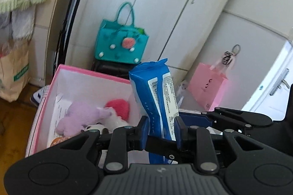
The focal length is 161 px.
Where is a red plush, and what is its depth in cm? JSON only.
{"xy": [118, 105], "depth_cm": 39.8}
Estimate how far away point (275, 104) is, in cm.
100.2
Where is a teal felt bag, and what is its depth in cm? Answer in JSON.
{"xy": [120, 44], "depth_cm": 88.1}
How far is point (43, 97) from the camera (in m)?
0.345
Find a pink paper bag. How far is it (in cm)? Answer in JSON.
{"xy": [206, 87], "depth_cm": 112.8}
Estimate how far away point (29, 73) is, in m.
0.990
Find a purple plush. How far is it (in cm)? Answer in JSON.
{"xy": [80, 115], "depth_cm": 29.4}
